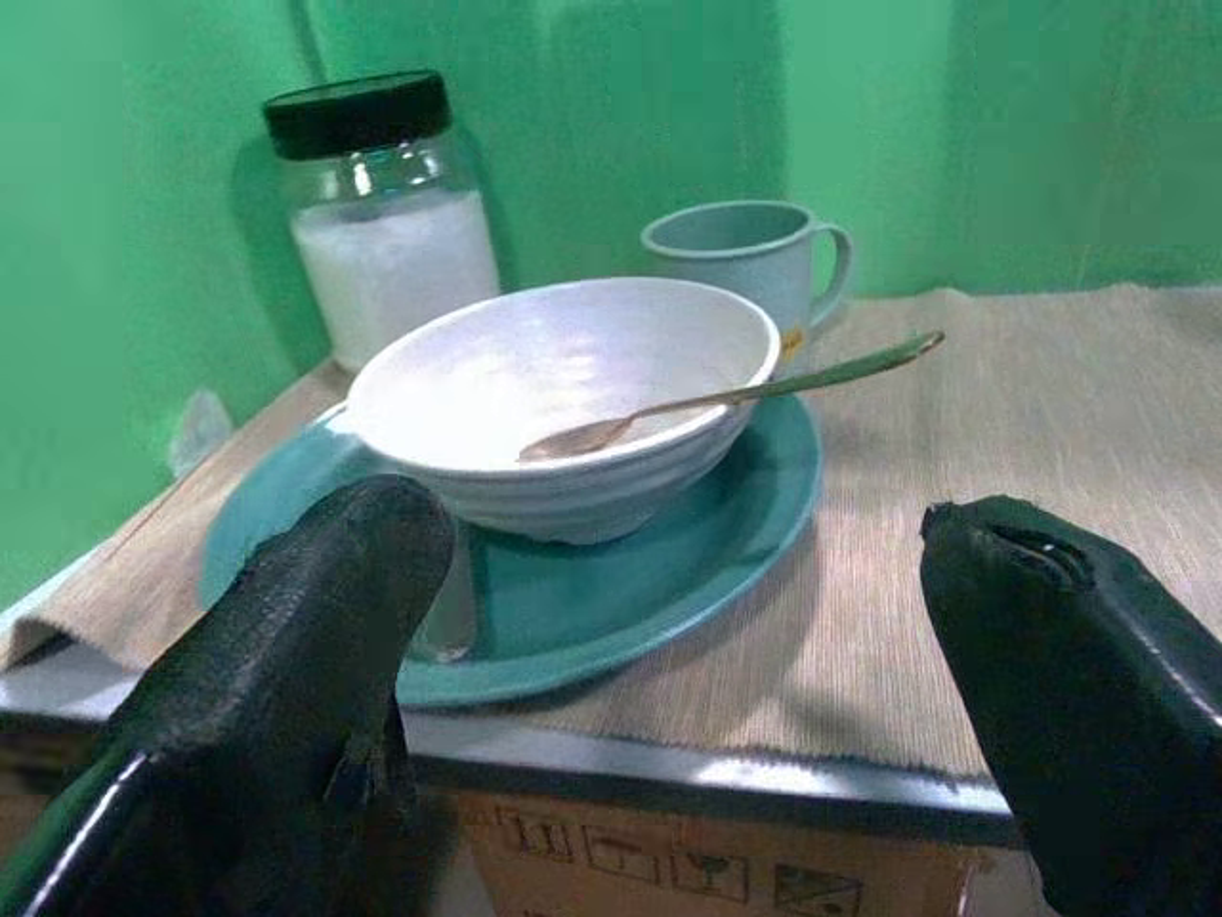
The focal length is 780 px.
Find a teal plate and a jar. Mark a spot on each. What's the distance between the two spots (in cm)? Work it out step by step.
Teal plate: pixel (566, 612), depth ≈ 26.6 cm
Jar: pixel (388, 220), depth ≈ 40.7 cm
Gap in the image plane ≈ 20.4 cm
Depth gap = 40.7 - 26.6 = 14.1 cm
Distance = sqrt(gap in the image plane^2 + depth gap^2) = sqrt(20.4^2 + 14.1^2) = 24.8 cm
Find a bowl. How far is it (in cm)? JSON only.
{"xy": [506, 371], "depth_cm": 33.5}
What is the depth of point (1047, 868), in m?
0.074
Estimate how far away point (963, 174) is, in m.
0.438
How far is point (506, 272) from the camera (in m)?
0.517
